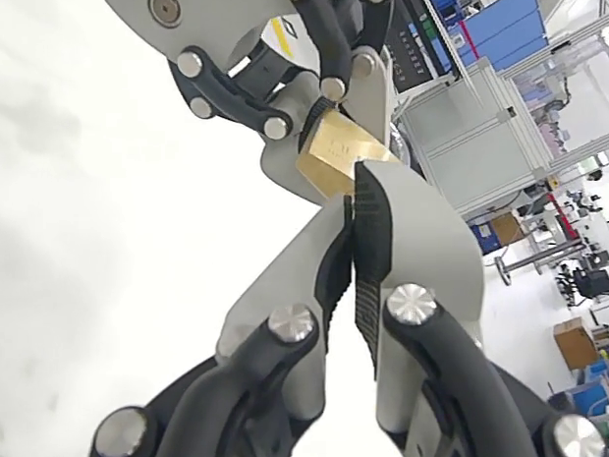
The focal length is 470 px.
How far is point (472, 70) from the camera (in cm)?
332.8
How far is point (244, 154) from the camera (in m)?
0.47
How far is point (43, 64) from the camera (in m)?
0.31
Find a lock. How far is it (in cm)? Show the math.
Location: (336, 157)
Edges: (317, 190), (365, 130)
Size in pixels = √((365 − 317)² + (190 − 130)²) = 77 px
Physical size ≈ 2.6 cm
Depth = focal length × physical size / size in pixels = 470 × 2.6 / 77 = 15.9 cm
